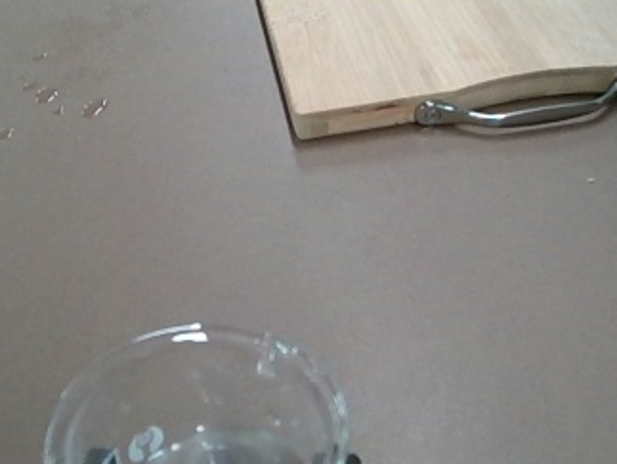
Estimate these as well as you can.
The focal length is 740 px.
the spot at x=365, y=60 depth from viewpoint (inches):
15.1
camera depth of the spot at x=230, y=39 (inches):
17.3
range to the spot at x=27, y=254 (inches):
12.7
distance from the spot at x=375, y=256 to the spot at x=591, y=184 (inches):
4.1
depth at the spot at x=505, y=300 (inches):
11.4
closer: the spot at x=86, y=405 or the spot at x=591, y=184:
spot at x=86, y=405
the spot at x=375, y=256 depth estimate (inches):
12.2
